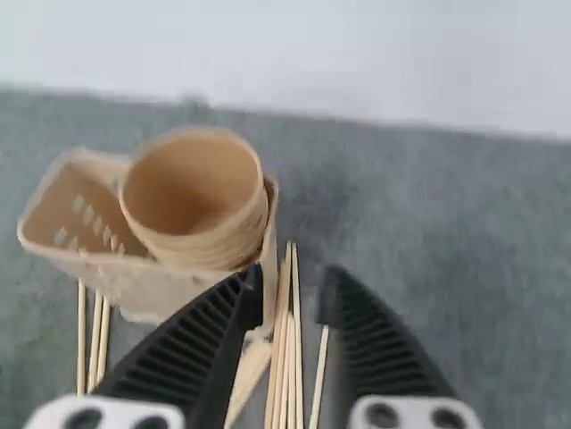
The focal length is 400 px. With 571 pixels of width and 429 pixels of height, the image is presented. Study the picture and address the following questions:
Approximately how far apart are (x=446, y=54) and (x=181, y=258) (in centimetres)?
32.9

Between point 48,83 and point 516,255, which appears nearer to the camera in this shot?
point 516,255

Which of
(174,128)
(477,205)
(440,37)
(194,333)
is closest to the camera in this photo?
(194,333)

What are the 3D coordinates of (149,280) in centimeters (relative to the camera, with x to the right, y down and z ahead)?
(-9.3, 4.2, 25.7)

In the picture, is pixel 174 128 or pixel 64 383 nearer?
pixel 64 383

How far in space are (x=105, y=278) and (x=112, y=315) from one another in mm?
118

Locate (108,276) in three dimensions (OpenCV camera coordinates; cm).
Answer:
(-12.3, 4.1, 26.7)

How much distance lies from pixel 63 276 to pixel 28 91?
270mm

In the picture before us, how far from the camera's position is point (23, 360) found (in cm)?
35.0

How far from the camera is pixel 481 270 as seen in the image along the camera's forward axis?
1.280ft

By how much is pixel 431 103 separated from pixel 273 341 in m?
0.310

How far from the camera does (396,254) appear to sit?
0.399 m

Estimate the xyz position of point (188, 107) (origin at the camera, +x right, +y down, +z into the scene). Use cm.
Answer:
(-12.9, -13.1, 49.2)

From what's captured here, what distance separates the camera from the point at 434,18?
0.367 m

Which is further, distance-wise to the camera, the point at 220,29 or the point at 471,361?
the point at 220,29

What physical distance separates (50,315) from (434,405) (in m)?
0.389

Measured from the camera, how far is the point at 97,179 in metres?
0.288

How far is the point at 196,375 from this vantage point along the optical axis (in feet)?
0.280

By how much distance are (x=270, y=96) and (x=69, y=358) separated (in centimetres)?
33.8

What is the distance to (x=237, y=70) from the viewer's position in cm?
44.8

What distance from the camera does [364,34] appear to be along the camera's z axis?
1.283ft

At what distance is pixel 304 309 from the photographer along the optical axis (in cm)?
37.2

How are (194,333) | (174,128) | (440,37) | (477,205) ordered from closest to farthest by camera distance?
(194,333) < (440,37) < (477,205) < (174,128)
